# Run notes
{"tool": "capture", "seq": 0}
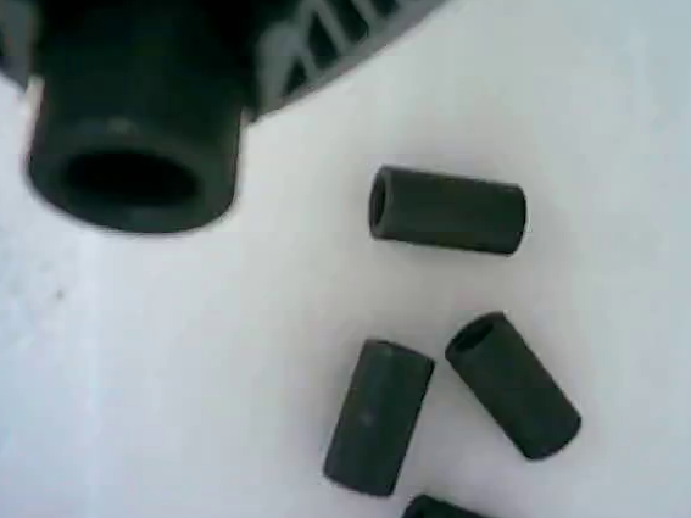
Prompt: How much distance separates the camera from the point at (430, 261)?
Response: 29.4 cm or so.

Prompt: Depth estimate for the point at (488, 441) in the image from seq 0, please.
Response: I'd estimate 27.6 cm.

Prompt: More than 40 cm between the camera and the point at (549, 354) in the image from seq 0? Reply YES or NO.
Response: NO

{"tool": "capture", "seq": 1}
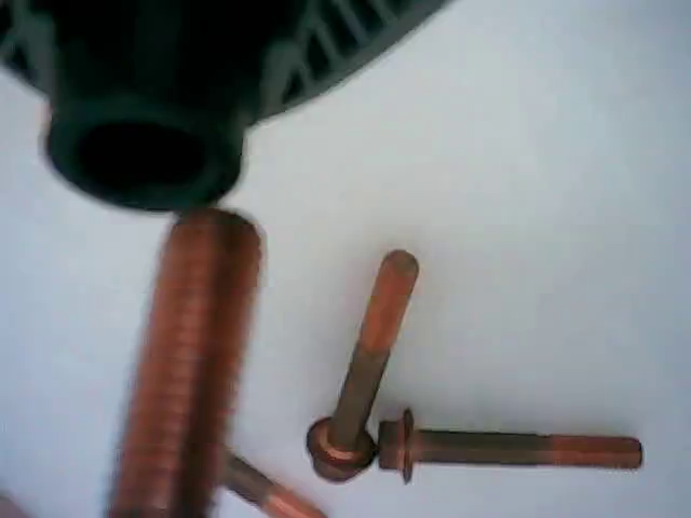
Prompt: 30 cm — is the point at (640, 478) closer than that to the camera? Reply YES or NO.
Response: YES

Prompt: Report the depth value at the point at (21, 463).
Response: I'd say 21.1 cm.

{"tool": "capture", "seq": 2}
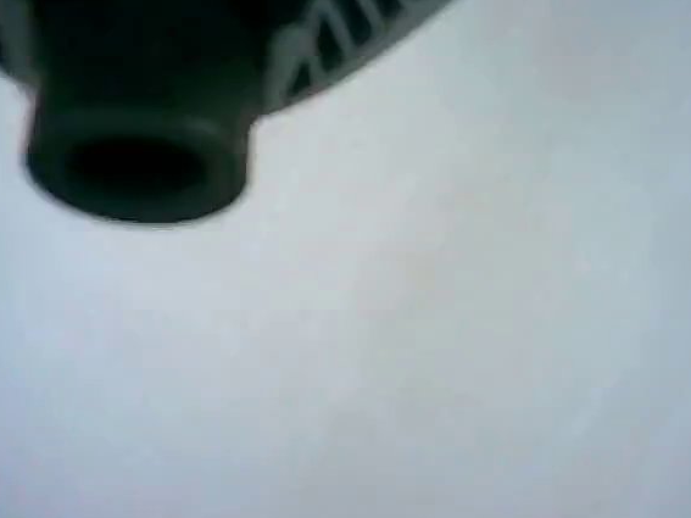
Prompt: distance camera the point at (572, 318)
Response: It's roughly 26.3 cm from the lens.

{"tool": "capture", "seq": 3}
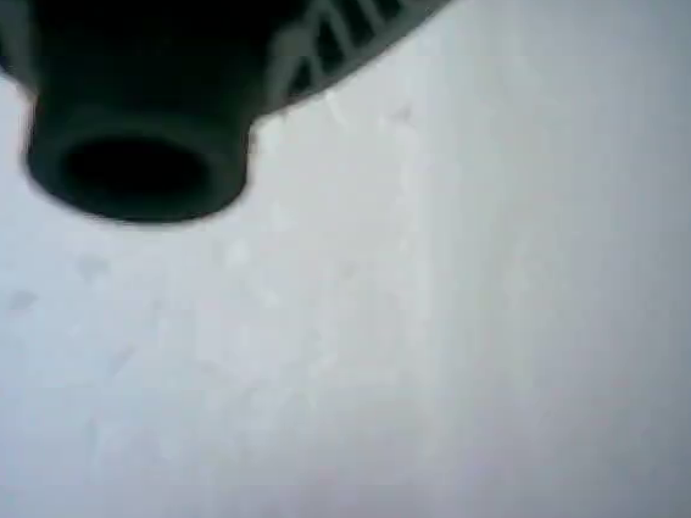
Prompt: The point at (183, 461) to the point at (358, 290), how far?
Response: Approximately 11.3 cm.

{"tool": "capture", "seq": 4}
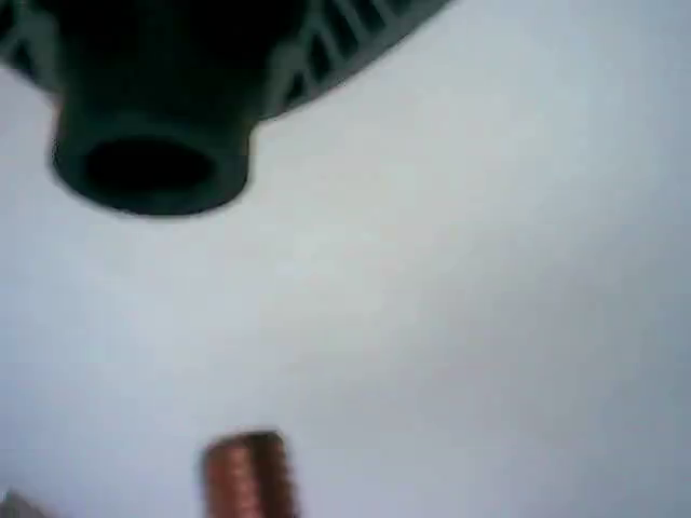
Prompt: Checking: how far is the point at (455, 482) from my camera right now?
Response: Looks like 21.1 cm.

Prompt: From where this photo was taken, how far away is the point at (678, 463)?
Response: 21.4 cm from the camera.

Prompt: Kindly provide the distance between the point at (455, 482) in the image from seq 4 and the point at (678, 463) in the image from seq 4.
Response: I get 10.0 cm.

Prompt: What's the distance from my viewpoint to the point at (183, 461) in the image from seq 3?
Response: 25.1 cm.

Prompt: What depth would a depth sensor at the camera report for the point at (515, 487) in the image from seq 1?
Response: Approximately 21.4 cm.

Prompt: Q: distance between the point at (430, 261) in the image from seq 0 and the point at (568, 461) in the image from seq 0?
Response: Around 11.9 cm, point to point.

